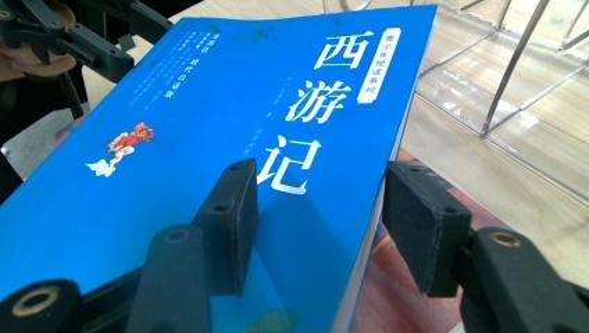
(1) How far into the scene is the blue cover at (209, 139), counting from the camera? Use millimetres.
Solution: The camera is 145mm from the blue cover at (209, 139).
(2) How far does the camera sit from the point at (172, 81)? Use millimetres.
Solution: Roughly 179mm.
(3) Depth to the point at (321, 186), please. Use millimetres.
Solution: 99mm, roughly.
